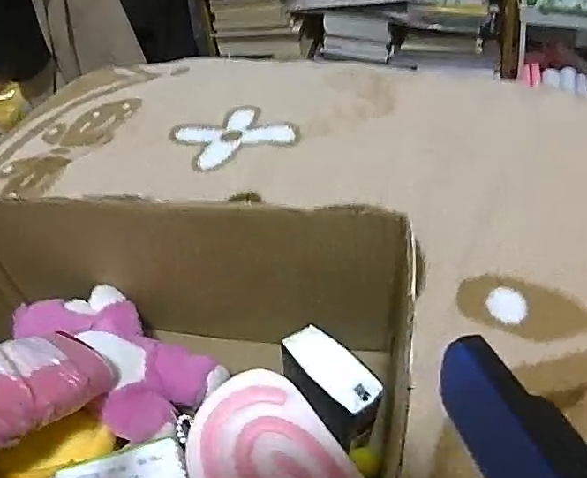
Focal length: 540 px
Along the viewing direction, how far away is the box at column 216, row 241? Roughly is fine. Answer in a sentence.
In this image, the depth of the box at column 216, row 241 is roughly 0.25 meters.
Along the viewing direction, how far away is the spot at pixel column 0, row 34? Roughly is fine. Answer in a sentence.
In this image, the depth of the spot at pixel column 0, row 34 is roughly 0.96 meters.
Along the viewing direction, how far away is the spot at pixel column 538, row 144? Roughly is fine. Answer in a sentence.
In this image, the depth of the spot at pixel column 538, row 144 is roughly 0.43 meters.
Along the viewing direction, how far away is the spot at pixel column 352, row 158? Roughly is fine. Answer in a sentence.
In this image, the depth of the spot at pixel column 352, row 158 is roughly 0.43 meters.
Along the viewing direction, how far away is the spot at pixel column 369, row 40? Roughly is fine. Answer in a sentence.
In this image, the depth of the spot at pixel column 369, row 40 is roughly 1.13 meters.
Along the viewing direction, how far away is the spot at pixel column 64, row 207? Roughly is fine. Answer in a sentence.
In this image, the depth of the spot at pixel column 64, row 207 is roughly 0.25 meters.
